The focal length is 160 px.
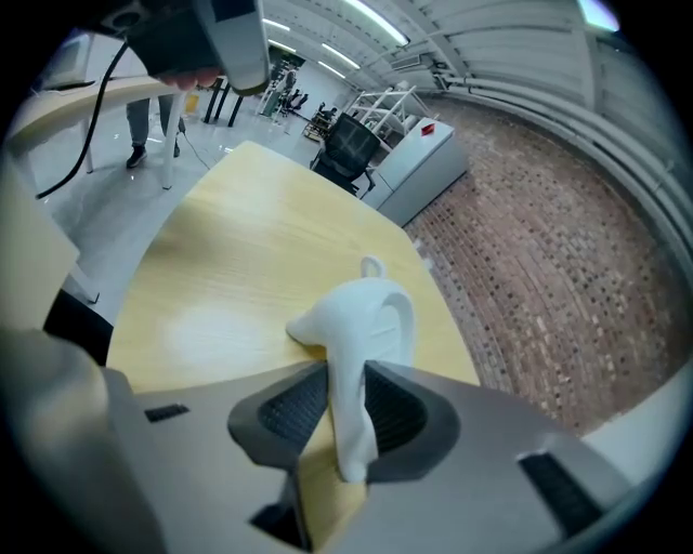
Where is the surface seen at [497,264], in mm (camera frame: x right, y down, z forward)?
(1212, -111, 1044)

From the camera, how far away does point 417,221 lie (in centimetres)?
177.3

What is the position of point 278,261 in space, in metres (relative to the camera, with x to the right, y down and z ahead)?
(-0.078, -0.019, 0.176)

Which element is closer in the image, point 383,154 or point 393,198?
point 393,198

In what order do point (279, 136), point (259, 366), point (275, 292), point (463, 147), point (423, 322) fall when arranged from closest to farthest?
point (259, 366)
point (275, 292)
point (423, 322)
point (463, 147)
point (279, 136)

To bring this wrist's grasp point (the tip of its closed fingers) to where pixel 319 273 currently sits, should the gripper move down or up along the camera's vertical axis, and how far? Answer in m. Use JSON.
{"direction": "up", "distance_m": 0.059}

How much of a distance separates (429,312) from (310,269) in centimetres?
26.8

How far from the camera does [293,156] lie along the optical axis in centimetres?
212.6

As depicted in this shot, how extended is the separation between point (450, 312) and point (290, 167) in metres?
1.53

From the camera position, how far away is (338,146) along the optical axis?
115.7cm

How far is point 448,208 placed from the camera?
4.839 ft

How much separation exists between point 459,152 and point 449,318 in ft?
5.45

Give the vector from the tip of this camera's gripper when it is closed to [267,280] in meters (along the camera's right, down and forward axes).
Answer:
(-0.074, -0.050, 0.049)

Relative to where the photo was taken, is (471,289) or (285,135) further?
(285,135)

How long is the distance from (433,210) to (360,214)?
5.409ft

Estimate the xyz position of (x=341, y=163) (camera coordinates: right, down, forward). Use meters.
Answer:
(-0.058, -1.029, 1.285)

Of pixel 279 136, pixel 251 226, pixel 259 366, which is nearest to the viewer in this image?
pixel 259 366

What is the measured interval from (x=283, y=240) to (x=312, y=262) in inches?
1.83

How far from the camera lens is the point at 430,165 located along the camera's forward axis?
121.2cm

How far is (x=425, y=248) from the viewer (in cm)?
163.9

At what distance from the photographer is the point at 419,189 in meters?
1.45

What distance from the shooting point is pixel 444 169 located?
1268mm

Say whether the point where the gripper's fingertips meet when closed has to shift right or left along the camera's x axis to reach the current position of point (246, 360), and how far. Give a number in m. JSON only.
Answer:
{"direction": "left", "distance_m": 0.072}

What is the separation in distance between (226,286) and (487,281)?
62.07 inches

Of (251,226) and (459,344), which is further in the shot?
(459,344)

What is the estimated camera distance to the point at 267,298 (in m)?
0.15

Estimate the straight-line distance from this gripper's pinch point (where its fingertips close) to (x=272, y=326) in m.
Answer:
0.07
